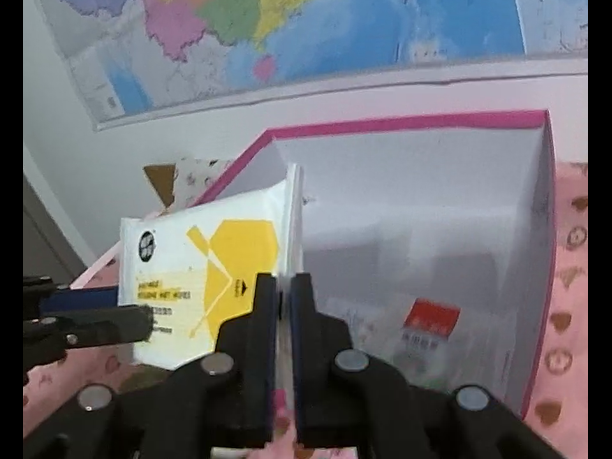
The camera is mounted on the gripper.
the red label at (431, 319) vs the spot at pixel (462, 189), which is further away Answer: I think the spot at pixel (462, 189).
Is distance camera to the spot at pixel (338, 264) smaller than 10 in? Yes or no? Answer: No
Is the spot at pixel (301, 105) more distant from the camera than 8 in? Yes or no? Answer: Yes
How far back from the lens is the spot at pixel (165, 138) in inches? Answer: Approximately 24.2 in.
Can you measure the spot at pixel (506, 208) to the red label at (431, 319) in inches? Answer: 5.8 in
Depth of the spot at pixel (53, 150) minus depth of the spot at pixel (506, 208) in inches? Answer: Around 25.6 in deeper.
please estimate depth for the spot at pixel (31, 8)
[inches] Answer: It's 23.2 in away.
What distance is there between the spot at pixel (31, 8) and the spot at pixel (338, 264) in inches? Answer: Approximately 32.3 in.
